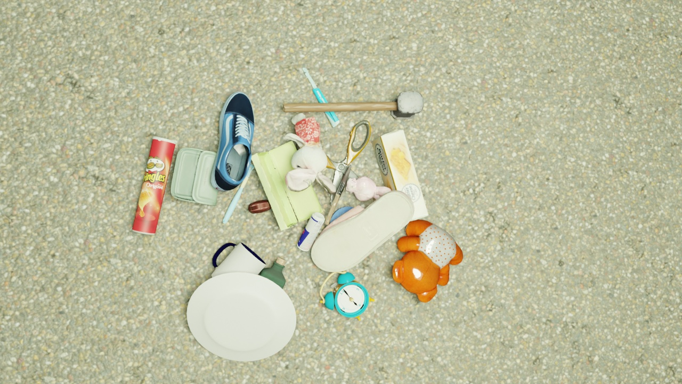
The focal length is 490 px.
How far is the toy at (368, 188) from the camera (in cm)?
115.5
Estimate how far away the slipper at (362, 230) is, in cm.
112.2
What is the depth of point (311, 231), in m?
1.119
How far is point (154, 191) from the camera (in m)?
1.073
